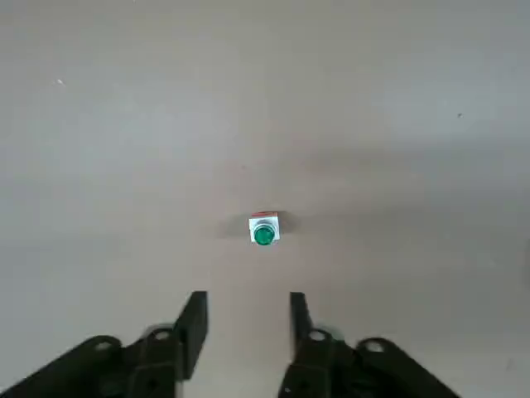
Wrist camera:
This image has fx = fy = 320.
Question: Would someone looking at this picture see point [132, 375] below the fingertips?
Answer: yes

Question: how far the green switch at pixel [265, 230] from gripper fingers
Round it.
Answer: 24 centimeters

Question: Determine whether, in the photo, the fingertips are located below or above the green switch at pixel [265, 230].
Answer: below

